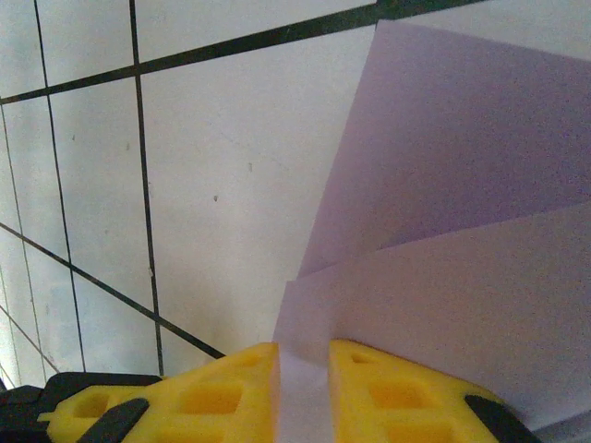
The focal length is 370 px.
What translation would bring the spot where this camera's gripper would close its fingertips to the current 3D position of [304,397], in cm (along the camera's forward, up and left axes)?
(1.1, -1.5, -0.1)

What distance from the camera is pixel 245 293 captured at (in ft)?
0.373

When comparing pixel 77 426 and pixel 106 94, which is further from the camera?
pixel 106 94

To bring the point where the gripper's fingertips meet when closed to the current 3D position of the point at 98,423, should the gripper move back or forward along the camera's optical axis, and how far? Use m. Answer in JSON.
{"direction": "back", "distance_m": 0.034}

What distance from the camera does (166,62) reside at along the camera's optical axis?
0.396ft

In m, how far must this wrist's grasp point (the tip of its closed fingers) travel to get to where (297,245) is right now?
0.029

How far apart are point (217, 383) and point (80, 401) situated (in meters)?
0.083

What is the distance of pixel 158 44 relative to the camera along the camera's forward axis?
0.122 m

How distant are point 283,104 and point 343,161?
0.023 metres

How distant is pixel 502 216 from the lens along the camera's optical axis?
0.064 m

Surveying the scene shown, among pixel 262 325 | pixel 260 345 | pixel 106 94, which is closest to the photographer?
pixel 260 345

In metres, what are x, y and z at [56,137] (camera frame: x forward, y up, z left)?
(0.198, 0.048, 0.131)

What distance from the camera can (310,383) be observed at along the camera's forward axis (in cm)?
10.1

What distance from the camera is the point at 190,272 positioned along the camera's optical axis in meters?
0.132

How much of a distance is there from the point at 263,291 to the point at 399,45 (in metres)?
0.072

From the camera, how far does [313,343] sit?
98 millimetres

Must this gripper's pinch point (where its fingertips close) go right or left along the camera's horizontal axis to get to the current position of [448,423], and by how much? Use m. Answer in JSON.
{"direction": "right", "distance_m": 0.022}

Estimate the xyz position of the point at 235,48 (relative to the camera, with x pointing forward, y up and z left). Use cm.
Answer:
(9.9, 4.8, 1.6)

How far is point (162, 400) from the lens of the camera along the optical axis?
64 mm

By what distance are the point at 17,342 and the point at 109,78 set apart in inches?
13.59

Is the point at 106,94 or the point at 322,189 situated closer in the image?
the point at 322,189

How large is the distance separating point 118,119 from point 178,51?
1.96 inches

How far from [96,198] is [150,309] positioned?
0.206ft

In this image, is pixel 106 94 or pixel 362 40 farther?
pixel 106 94

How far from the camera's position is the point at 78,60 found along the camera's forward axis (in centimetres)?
16.4

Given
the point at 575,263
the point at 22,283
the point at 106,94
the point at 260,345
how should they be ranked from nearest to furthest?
the point at 575,263 < the point at 260,345 < the point at 106,94 < the point at 22,283

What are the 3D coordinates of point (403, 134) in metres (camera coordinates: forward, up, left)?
(0.073, 0.018, -0.022)
